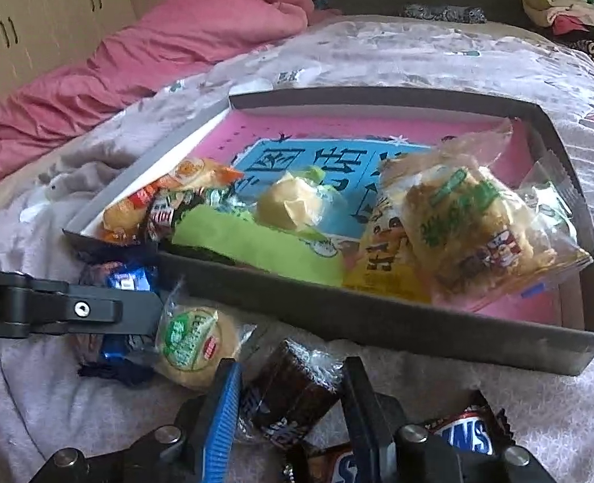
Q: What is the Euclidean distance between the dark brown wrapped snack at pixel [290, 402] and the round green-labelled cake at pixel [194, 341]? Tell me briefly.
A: 4.9 cm or so.
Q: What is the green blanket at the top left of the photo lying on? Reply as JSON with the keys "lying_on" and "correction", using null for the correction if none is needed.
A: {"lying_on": "a bed", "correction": "The blanket is pink, not green."}
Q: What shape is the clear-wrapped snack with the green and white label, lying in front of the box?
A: It is round.
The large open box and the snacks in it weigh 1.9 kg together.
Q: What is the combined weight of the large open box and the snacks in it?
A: 1.9 kg
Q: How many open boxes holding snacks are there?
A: There is one open box holding snacks.
